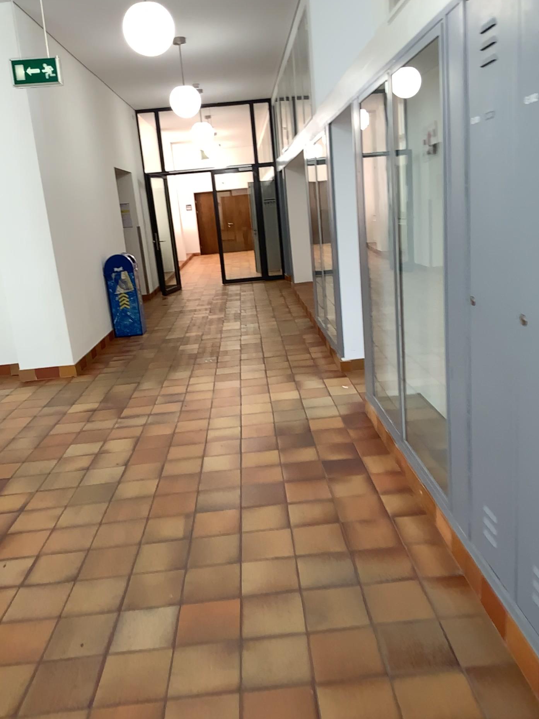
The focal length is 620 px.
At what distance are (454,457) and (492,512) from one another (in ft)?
1.33

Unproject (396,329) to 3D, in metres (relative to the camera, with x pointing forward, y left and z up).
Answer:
(4.41, -0.91, 0.21)

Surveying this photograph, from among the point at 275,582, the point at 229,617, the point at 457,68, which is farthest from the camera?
the point at 275,582

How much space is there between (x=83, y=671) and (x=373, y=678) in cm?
102

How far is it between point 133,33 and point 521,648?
476cm

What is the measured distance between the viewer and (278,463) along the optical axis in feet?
12.6

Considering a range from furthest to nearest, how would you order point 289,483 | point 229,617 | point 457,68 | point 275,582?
point 289,483 → point 275,582 → point 229,617 → point 457,68

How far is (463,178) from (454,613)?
1610 mm

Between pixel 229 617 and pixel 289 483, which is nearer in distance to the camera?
pixel 229 617

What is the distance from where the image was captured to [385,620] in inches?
92.5

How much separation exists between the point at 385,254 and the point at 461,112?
1996 millimetres

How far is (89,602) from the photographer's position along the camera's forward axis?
261 centimetres

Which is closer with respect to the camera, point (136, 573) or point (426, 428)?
point (136, 573)

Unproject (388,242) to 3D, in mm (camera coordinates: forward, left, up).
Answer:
(4077, -787, 773)

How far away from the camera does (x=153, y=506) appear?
341 cm

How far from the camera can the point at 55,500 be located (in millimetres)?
3594

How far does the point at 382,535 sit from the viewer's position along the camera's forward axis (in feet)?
9.60

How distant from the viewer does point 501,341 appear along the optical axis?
199cm

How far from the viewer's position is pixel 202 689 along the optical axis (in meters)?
2.09

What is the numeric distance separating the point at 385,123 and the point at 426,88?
0.52 meters

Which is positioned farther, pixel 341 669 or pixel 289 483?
pixel 289 483

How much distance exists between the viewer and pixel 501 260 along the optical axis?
6.35ft

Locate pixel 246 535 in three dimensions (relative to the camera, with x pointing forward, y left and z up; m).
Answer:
(3.03, 0.11, -0.86)
